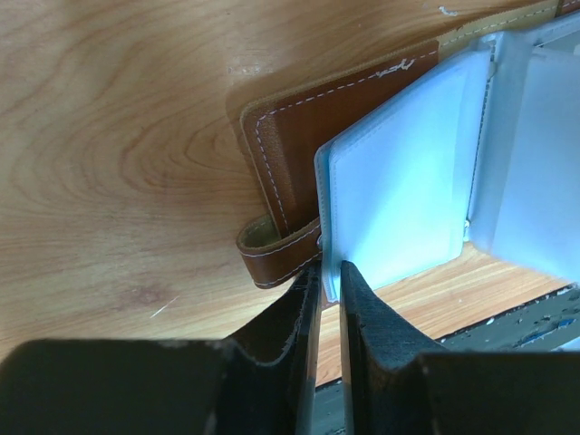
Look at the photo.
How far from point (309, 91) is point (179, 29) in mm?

34 millimetres.

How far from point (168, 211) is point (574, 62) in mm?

120 millimetres.

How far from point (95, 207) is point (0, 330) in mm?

51 millimetres.

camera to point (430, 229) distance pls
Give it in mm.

150 millimetres.

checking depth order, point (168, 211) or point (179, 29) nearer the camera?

Point (179, 29).

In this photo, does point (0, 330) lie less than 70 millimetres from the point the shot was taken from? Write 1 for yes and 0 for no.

0

